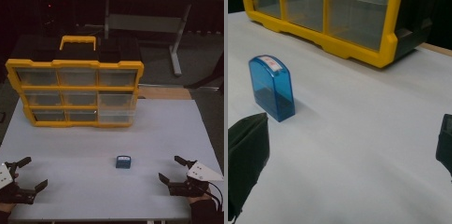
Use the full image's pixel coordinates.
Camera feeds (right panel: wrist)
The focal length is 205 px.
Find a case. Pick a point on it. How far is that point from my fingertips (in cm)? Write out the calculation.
Where the fingertips would meet: pixel (348, 124), depth ≈ 11.2 cm
Case: pixel (272, 88), depth ≈ 19.3 cm
Ahead = object depth − fingertip depth = 19.3 − 11.2 = 8.1 cm
Right of the fingertips ≈ -6.5 cm
Down from the fingertips ≈ -3.0 cm
Distance = √(ahead² + right² + down²) = √(8.1² + (-6.5)² + (-3.0)²) = 10.8 cm
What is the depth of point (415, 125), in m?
0.217
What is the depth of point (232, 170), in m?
0.067
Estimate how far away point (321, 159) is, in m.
0.179
